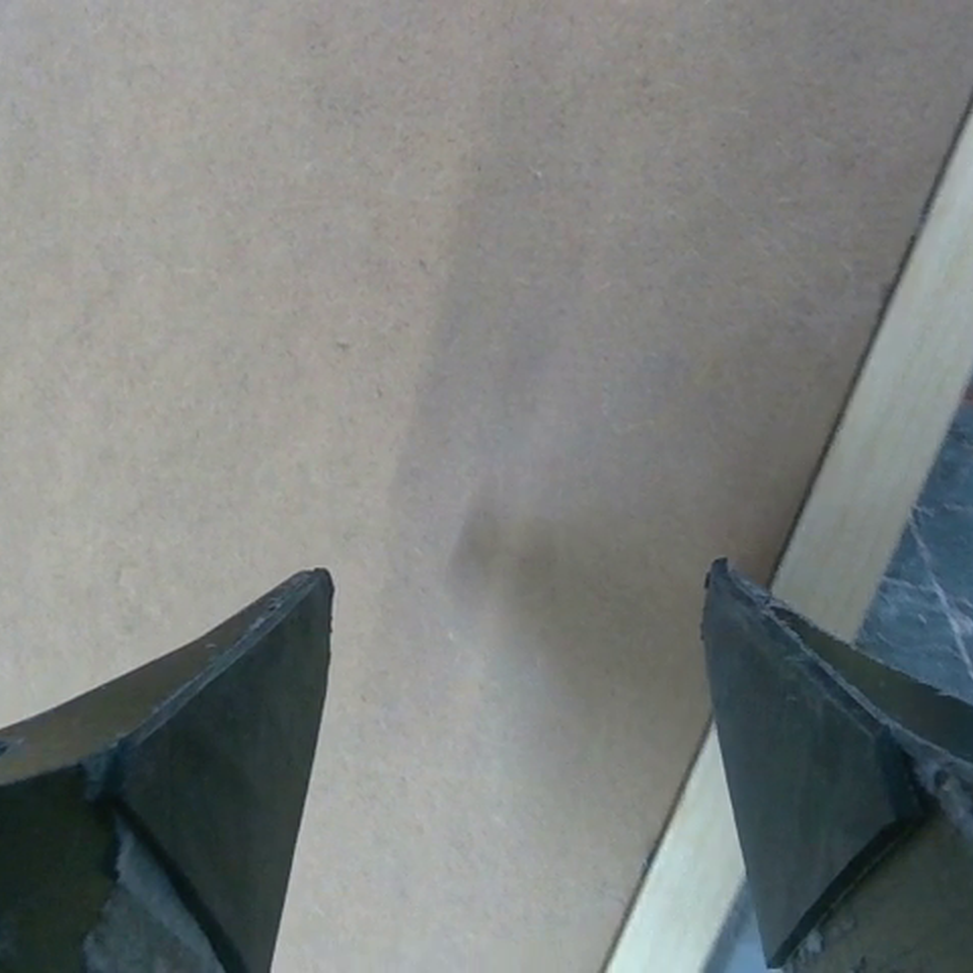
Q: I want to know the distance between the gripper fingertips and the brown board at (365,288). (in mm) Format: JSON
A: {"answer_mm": 75}
